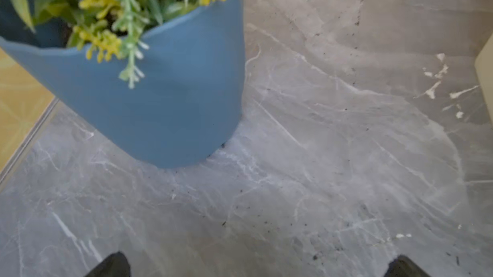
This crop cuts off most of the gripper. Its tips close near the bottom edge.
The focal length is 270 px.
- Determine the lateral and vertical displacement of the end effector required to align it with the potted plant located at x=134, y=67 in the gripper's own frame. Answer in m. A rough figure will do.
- left by 0.05 m, then up by 0.06 m
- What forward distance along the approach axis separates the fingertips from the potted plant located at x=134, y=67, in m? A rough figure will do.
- around 0.04 m
